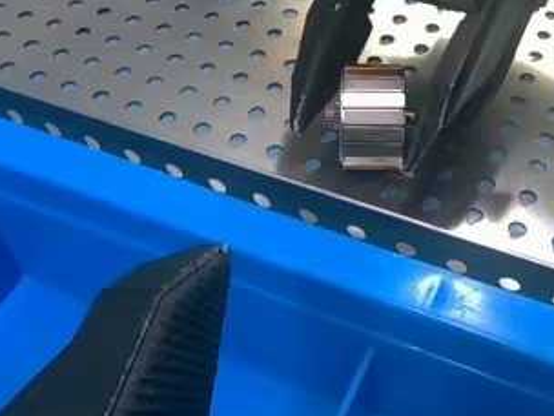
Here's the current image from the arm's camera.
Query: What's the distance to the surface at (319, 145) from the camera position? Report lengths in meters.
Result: 0.258 meters, roughly.
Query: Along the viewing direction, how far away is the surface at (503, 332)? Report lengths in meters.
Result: 0.133 meters.
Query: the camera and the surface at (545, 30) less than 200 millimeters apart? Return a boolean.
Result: false
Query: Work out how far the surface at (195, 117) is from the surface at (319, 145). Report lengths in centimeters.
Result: ~5.1 centimeters
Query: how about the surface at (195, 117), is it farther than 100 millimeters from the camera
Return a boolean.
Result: true
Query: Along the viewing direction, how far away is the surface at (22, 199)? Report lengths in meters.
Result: 0.186 meters.
